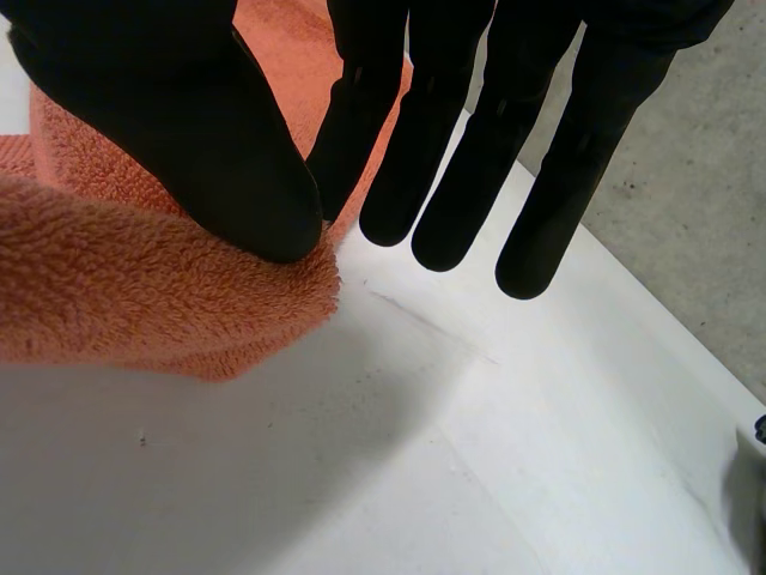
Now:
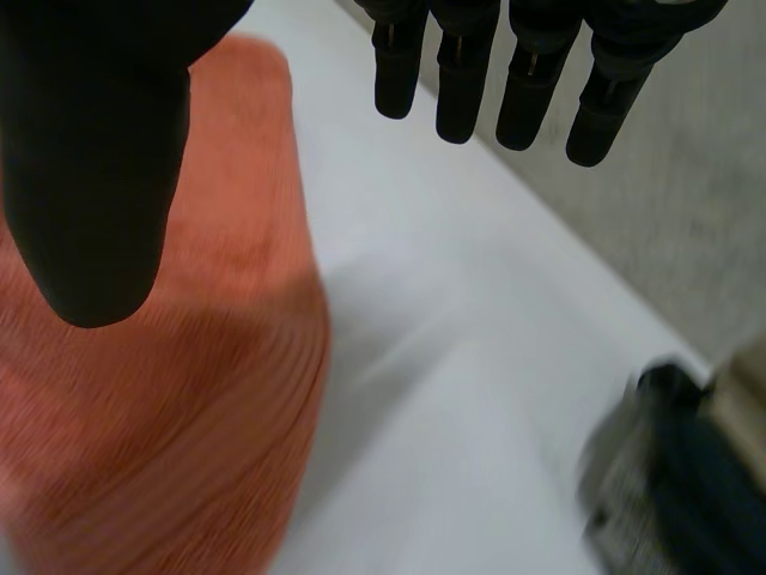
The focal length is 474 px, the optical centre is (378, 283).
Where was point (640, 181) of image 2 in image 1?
[720, 239]
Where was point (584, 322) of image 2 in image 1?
[681, 369]
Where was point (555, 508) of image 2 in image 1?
[717, 547]
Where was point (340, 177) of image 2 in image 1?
hidden
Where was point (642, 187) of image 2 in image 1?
[721, 245]
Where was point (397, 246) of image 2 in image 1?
hidden
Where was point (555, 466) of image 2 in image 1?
[703, 502]
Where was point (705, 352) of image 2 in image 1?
out of view
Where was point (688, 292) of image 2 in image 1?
out of view
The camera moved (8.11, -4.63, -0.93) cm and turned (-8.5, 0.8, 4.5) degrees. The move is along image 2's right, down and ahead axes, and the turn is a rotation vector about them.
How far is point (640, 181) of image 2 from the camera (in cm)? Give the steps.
In image 1: (720, 239)
Lens distortion: small
Corrected for the turn = (720, 239) rotated by (8.5, -0.8, -4.5) degrees = (713, 140)
Disparity in x = 713 - 640 = 73 px
Pixels from centre = 713 - 378 = 335 px
Depth = (focal length * move right - pixels from centre * move ahead) / disparity = (474 * 8.11 - 335 * (-0.93)) / 73 = (3844.14 - (-311.55)) / 73 = 4155.69 / 73 = 56.9 cm
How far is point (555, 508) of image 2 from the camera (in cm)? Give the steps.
In image 1: (717, 547)
Lens distortion: small
Corrected for the turn = (717, 547) rotated by (8.5, -0.8, -4.5) degrees = (702, 435)
Disparity in x = 702 - 555 = 147 px
Pixels from centre = 702 - 378 = 324 px
Depth = (focal length * move right - pixels from centre * move ahead) / disparity = (474 * 8.11 - 324 * (-0.93)) / 147 = (3844.14 - (-301.32)) / 147 = 4145.46 / 147 = 28.2 cm
